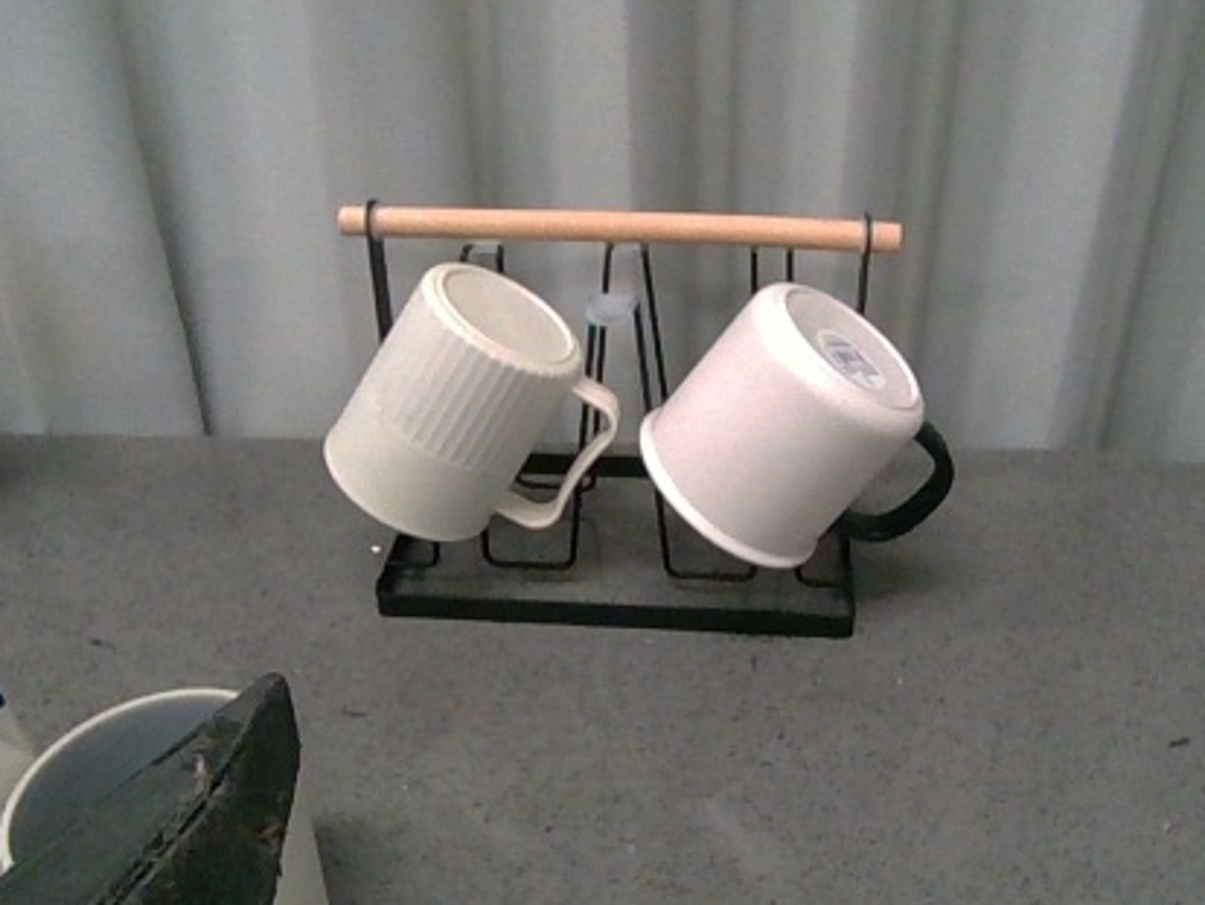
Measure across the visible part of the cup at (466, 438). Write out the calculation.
Physical span ≈ 11.6 cm
Edges: (407, 534), (549, 307)
Apparent span = √((549 − 407)² + (534 − 307)²) = 268 px
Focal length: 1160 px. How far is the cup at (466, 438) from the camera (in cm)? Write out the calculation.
Distance = focal length × physical span / apparent span = 1160 × 11.6 / 268 = 50.2 cm
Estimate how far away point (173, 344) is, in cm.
67.9
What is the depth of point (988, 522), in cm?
62.5
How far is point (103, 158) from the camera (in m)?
0.608
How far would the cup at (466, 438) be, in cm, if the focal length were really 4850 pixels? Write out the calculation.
Distance = focal length × physical span / apparent span = 4850 × 11.6 / 268 = 209.9 cm
